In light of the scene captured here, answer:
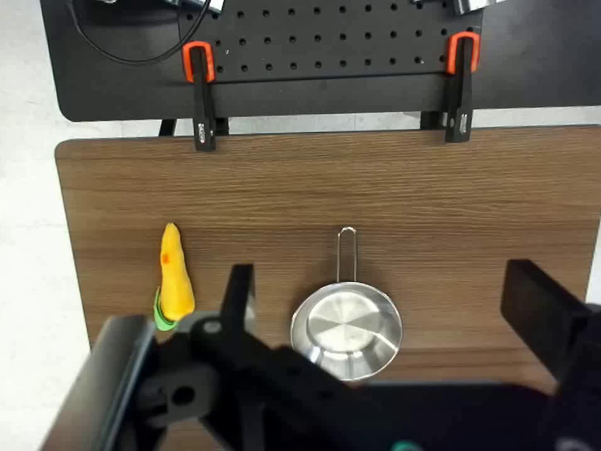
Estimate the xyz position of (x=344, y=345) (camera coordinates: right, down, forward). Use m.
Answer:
(0.056, 0.152, 0.581)

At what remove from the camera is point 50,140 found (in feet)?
4.04

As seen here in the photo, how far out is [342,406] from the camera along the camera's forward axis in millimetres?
82

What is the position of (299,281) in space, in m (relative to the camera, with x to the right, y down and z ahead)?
(-0.001, 0.071, 0.577)

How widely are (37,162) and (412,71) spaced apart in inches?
45.11

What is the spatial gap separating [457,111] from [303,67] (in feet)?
0.53

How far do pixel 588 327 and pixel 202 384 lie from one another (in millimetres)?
100

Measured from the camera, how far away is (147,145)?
1.682 feet

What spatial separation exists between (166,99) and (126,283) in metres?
0.24

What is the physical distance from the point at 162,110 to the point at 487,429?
1.566ft

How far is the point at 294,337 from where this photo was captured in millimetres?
576

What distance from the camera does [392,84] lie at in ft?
1.57

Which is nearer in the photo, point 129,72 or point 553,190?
point 129,72

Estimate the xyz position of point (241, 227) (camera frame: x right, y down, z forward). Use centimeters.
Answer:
(-7.1, 0.2, 55.0)

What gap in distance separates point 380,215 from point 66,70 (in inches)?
14.76

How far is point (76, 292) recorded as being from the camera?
1401 mm

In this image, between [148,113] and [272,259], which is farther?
[272,259]

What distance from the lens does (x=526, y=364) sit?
1.979ft

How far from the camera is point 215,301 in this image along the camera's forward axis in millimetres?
585

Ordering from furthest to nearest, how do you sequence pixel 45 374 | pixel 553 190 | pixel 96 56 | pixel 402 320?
pixel 45 374
pixel 402 320
pixel 553 190
pixel 96 56

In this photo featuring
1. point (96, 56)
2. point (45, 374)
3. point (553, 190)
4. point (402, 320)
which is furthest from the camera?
point (45, 374)

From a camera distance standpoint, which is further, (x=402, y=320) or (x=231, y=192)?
(x=402, y=320)

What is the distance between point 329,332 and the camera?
57.8 centimetres
